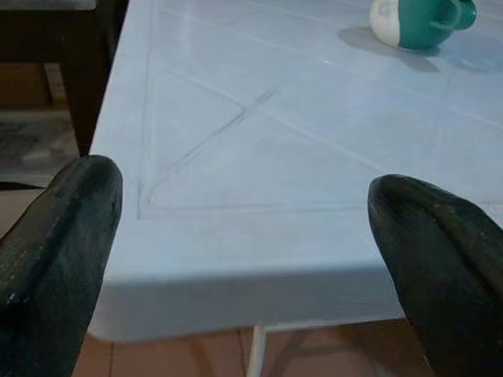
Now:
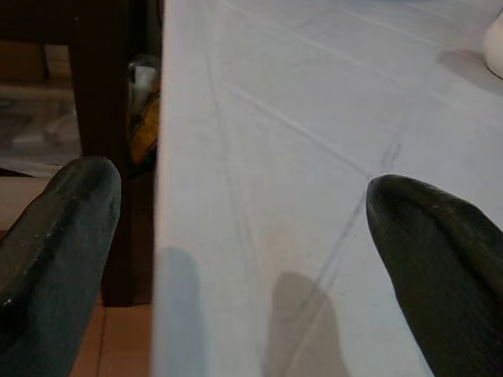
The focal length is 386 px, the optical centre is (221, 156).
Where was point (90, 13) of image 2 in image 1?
[73, 33]
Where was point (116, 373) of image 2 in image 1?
[129, 360]
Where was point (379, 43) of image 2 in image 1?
[294, 29]
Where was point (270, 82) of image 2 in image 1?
[194, 61]
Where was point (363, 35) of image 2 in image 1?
[282, 25]
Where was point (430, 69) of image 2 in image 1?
[329, 44]
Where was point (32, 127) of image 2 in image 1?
[40, 145]
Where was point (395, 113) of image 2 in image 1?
[285, 73]
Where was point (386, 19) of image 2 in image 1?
[309, 12]
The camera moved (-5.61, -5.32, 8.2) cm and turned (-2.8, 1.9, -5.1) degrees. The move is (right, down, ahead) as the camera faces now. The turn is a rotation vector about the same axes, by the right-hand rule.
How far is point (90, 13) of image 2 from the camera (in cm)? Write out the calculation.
Same point in image 1: (73, 33)
Lens distortion: small
Corrected for the turn = (73, 33) rotated by (2.8, -1.9, 5.1) degrees = (68, -4)
Parallax in x = 68 - 90 = -22 px
Pixels from centre = 68 - 221 = -153 px
Depth = (focal length * move right - pixels from centre * move ahead) / parallax = (386 * (-5.61) - (-153) * 8.2) / (-22) = (-2165.46 - (-1254.6)) / (-22) = -910.86 / (-22) = 41.4 cm
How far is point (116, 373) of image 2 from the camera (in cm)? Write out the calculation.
Same point in image 1: (129, 360)
Lens distortion: small
Corrected for the turn = (129, 360) rotated by (2.8, -1.9, 5.1) degrees = (101, 329)
Parallax in y = 329 - 373 = -44 px
Pixels from centre = 329 - 156 = 173 px
Depth = (focal length * move down - pixels from centre * move ahead) / parallax = (386 * (-5.32) - 173 * 8.2) / (-44) = (-2053.52 - 1418.6) / (-44) = -3472.12 / (-44) = 78.9 cm
